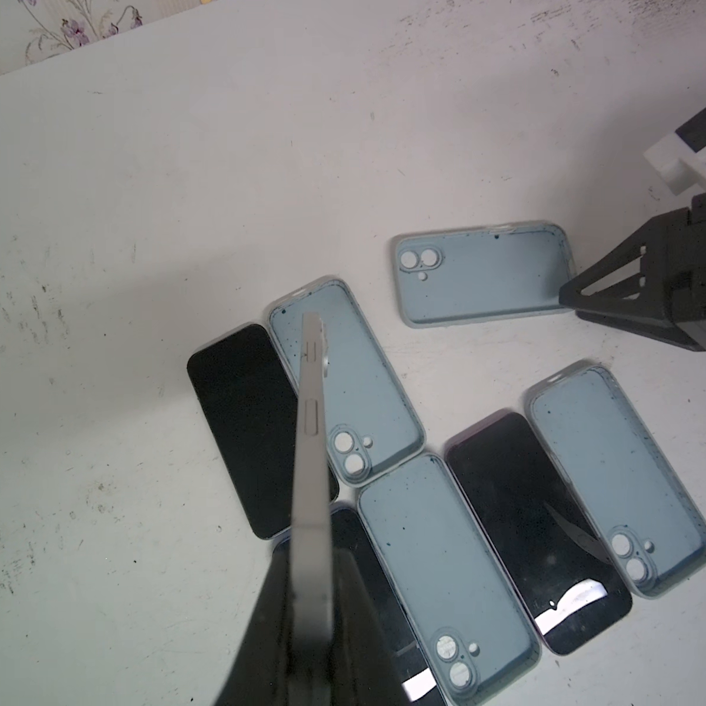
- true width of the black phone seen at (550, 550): 7cm
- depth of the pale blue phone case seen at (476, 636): 28cm
